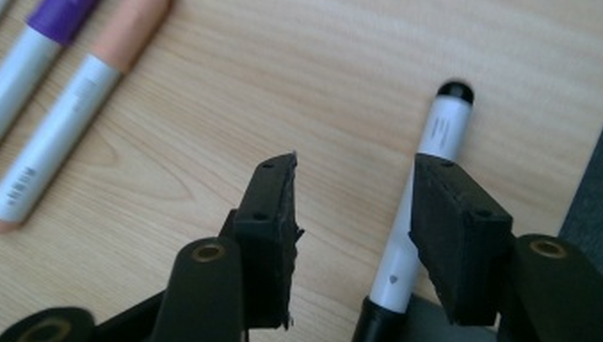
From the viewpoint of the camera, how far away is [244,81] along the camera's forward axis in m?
0.17

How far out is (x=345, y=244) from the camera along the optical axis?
15.9 cm

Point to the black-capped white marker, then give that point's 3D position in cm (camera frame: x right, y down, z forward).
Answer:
(445, 130), at (5.6, -1.6, 14.7)

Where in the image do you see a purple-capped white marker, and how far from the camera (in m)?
[29, 65], 0.177 m

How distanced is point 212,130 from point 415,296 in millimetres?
110

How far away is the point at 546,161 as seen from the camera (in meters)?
0.15

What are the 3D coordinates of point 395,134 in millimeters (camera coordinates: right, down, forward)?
(40, -15, 160)

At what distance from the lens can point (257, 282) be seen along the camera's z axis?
0.08 meters

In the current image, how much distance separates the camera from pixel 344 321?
0.515ft

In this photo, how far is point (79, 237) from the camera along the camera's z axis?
0.589 ft

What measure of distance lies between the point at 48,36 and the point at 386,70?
152mm

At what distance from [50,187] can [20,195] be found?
0.042 ft

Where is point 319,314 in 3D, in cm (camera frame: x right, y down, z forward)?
(0.7, 5.8, 15.9)

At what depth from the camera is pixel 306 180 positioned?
164 mm

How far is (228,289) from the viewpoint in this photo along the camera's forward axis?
62 mm

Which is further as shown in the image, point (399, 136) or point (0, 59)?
point (0, 59)

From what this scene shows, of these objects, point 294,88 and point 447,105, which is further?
point 294,88

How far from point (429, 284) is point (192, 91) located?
0.13 m

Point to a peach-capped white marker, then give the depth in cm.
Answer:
(79, 98), 17.0 cm

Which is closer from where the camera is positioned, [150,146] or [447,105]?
[447,105]
